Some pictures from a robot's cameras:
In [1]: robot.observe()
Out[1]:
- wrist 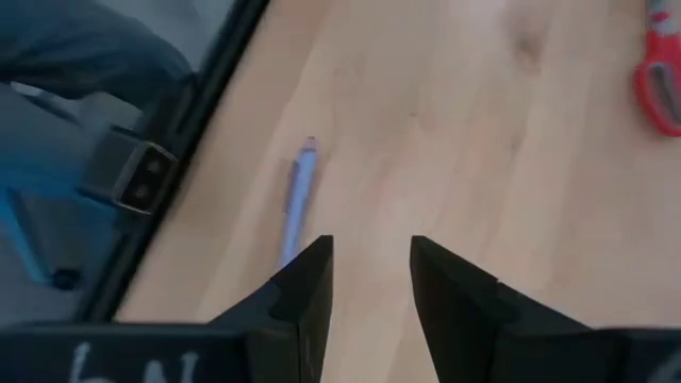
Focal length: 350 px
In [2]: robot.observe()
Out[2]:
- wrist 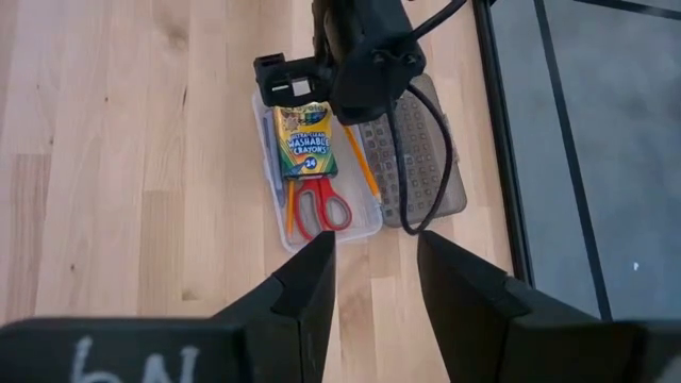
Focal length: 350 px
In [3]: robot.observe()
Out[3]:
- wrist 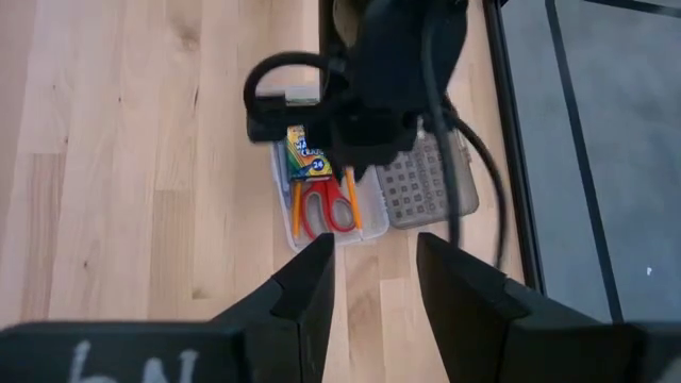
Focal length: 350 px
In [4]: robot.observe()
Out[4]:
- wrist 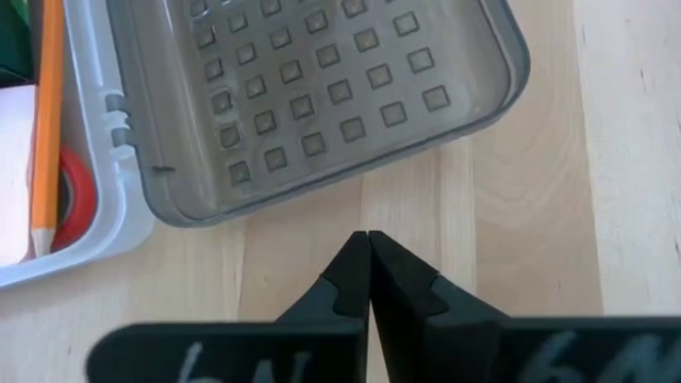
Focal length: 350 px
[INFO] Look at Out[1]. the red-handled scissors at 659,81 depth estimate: 11.5 inches
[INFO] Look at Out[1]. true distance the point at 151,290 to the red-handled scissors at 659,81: 17.5 inches
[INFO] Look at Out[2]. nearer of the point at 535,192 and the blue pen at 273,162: The blue pen at 273,162
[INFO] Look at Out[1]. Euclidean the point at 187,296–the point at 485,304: 9.0 inches
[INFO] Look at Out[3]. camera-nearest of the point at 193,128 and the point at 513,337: The point at 513,337
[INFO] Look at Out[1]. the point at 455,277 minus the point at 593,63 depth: -8.9 inches
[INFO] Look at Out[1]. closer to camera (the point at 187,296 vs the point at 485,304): The point at 485,304
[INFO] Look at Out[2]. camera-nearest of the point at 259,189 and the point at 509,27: The point at 259,189
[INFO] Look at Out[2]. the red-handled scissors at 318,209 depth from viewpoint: 18.4 inches
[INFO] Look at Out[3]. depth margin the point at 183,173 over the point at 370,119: 7.5 inches
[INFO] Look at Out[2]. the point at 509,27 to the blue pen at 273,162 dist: 78.7 inches
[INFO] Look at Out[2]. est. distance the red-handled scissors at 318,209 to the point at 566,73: 84.4 inches
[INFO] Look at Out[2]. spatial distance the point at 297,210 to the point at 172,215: 6.0 inches
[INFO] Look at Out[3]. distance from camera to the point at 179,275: 15.9 inches
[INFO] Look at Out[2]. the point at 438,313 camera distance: 3.5 inches
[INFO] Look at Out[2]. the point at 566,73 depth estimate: 77.5 inches
